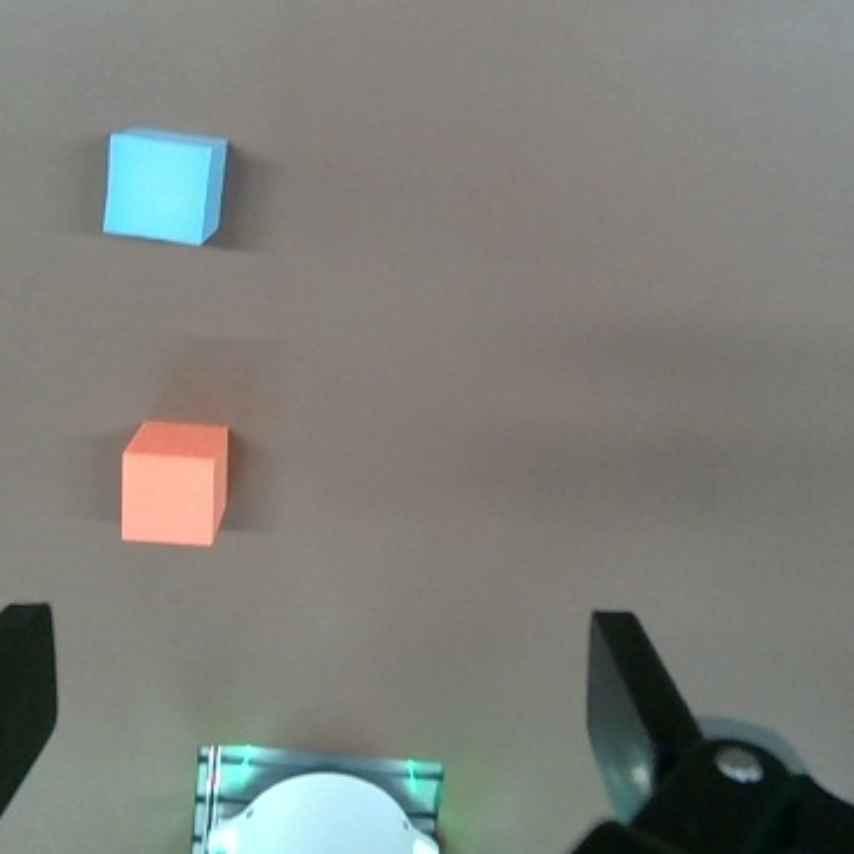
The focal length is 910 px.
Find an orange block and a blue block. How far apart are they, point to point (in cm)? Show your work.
Orange block: at (174, 461), depth: about 59.7 cm
Blue block: at (163, 172), depth: about 54.4 cm
Gap across the image: about 18.2 cm
Depth gap = 59.7 - 54.4 = 5.3 cm
Straight-line distance = sqrt(gap across the image^2 + depth gap^2) = sqrt(18.2^2 + 5.3^2) = 19.0 cm
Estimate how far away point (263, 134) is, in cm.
60.1
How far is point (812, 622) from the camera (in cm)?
70.2
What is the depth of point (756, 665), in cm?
71.0
